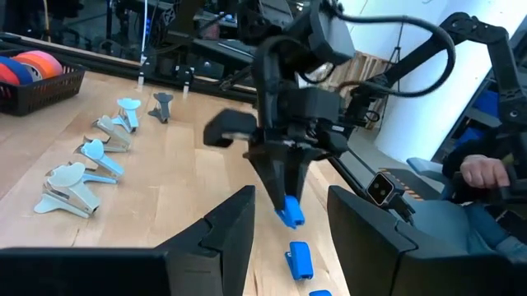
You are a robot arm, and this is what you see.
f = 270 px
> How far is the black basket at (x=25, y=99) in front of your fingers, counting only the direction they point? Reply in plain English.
Ignoring sideways offset, the black basket is ahead of the fingertips along the gripper's pointing direction by 27.8 cm.
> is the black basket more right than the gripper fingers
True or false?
false
